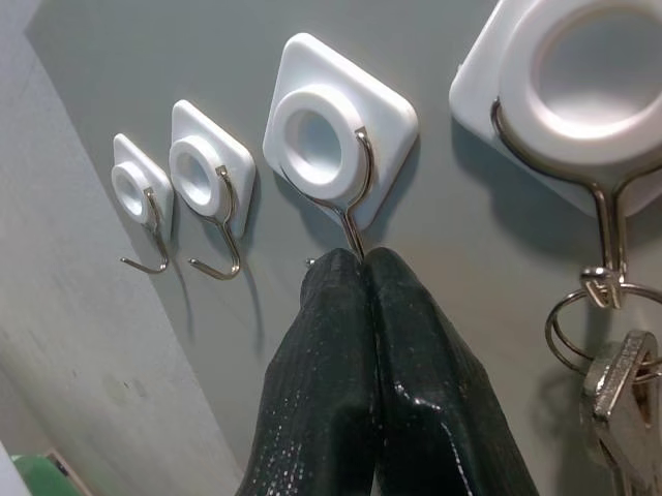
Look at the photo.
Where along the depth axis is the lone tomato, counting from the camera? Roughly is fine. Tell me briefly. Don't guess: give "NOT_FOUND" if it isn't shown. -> NOT_FOUND
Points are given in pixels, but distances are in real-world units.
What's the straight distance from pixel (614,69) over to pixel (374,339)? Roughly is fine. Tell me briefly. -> From pixel (614,69) to pixel (374,339) it is 6 cm.
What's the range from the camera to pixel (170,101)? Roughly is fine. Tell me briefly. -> The camera's distance to pixel (170,101) comes out to 16 cm.
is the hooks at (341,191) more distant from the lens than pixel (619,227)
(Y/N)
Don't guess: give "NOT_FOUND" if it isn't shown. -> Y
